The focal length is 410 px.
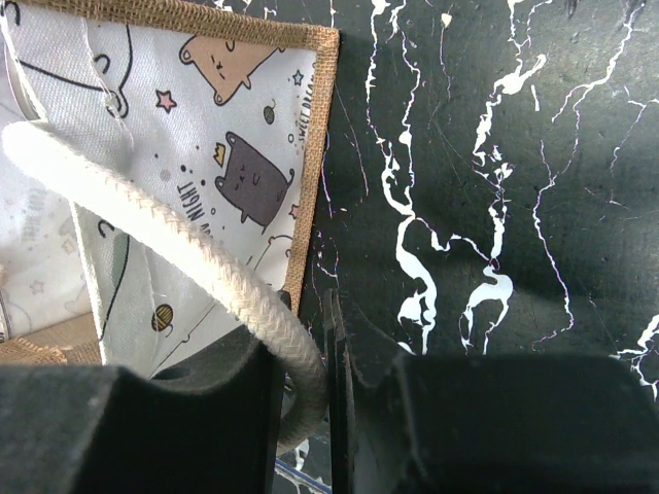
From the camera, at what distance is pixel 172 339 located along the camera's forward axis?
177 millimetres

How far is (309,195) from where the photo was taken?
25.3 cm

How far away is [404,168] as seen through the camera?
21.8cm

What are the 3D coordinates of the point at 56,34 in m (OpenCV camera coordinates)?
(-0.081, -0.064, 0.118)

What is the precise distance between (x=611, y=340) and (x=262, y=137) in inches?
7.48

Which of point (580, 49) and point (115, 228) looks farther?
point (580, 49)

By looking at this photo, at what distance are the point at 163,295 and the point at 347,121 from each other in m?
0.139

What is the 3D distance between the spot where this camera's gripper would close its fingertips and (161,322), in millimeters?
65

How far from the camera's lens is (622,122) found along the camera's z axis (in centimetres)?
16.1

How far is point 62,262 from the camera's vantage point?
263 mm

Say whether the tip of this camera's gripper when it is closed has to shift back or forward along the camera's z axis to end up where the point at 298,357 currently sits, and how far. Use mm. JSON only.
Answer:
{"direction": "back", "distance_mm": 47}

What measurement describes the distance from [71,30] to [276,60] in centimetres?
9.8

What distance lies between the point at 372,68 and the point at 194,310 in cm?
15.4

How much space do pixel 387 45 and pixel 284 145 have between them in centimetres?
7.5

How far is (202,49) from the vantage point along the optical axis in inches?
6.31

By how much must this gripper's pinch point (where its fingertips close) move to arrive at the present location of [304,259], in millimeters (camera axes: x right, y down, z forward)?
(-9, -11, 119)

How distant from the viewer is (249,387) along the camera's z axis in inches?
3.45

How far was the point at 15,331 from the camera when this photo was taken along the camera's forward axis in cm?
24.3

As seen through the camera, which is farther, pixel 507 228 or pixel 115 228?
pixel 507 228

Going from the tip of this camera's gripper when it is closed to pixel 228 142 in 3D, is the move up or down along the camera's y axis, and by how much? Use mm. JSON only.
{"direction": "up", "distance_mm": 66}

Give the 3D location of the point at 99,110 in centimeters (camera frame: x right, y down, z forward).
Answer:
(-7.4, -4.5, 12.9)

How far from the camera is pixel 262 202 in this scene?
8.67 inches

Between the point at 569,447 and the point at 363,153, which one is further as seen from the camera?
the point at 363,153

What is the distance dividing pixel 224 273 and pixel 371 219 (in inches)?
6.18

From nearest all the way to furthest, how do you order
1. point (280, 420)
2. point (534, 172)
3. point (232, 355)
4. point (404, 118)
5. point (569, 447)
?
point (569, 447) → point (232, 355) → point (280, 420) → point (534, 172) → point (404, 118)

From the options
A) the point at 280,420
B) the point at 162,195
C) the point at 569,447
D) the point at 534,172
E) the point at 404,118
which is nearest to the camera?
the point at 569,447

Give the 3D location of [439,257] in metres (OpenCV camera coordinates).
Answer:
(0.059, 0.004, 0.219)
